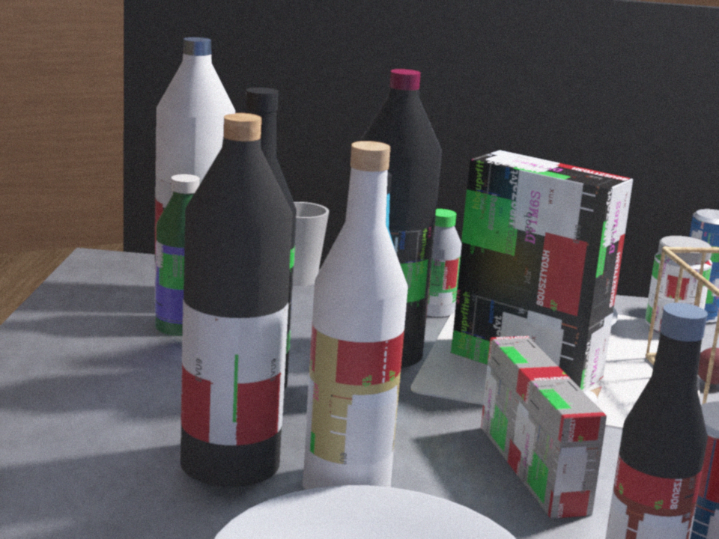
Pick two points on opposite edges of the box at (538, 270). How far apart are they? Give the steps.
Actual size: about 16.8 cm
Opposite edges: (459, 258), (617, 282)
Size in pixels = sqrt((617 - 459)^2 + (282 - 258)^2) = 160 px
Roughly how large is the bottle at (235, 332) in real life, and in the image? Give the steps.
Actual size: about 31.7 cm
Opposite edges: (231, 486), (241, 113)
Size in pixels = sqrt((241 - 231)^2 + (486 - 113)^2) = 373 px
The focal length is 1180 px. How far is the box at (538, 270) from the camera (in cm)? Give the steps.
Distance from the camera = focal length * actual size / size in pixels = 1180 * 16.8 / 160 = 123.9 cm
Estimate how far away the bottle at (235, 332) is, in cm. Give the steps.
Distance from the camera = focal length * actual size / size in pixels = 1180 * 31.7 / 373 = 100.3 cm
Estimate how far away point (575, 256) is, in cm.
119.7
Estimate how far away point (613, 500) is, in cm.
87.3
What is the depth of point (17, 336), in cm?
128.4
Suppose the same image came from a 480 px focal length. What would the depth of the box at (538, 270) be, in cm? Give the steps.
Distance from the camera = focal length * actual size / size in pixels = 480 * 16.8 / 160 = 50.4 cm
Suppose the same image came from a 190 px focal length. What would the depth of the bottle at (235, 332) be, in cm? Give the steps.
Distance from the camera = focal length * actual size / size in pixels = 190 * 31.7 / 373 = 16.1 cm
